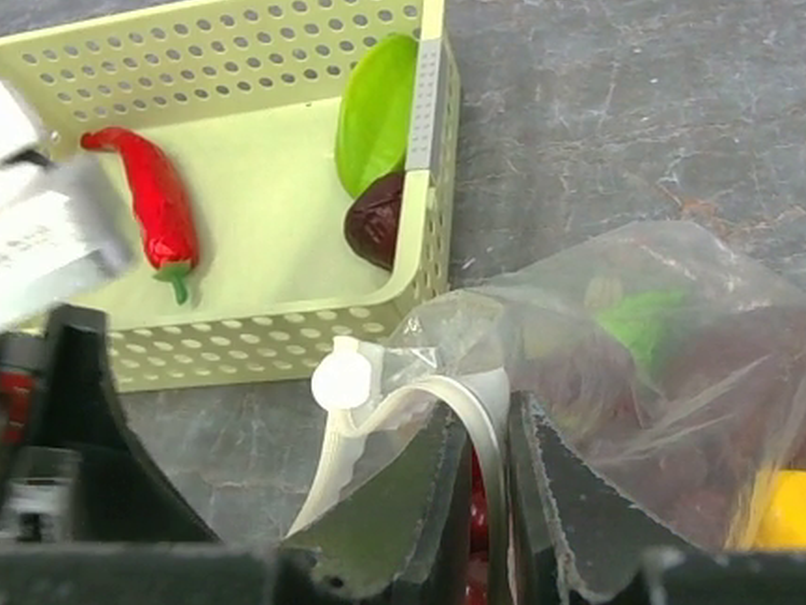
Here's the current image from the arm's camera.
Query: So, are my fingers currently left of the green leaf?
Result: No
Query: In the camera's frame, what displacement brings the green leaf @ [377, 111] to where the red chili @ [150, 200] is? Give left/right, up/down and forward/back. Give it in metres. Count right and down and forward as positive.
Result: -0.134, 0.042, 0.033
